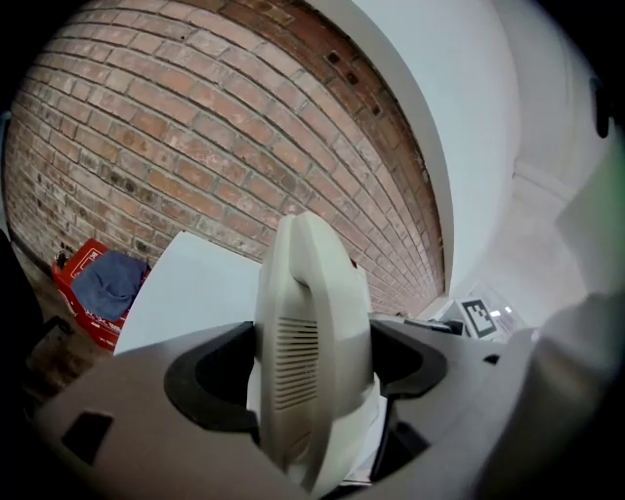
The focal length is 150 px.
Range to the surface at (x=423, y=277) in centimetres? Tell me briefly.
Around 119.1 cm.
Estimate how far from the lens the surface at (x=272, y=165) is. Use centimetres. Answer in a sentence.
The surface at (x=272, y=165) sits about 35.0 cm away.
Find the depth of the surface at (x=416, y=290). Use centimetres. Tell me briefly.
Somewhere near 132.4 cm.
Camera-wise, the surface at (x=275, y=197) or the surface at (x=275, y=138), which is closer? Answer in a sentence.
The nearer one is the surface at (x=275, y=138).
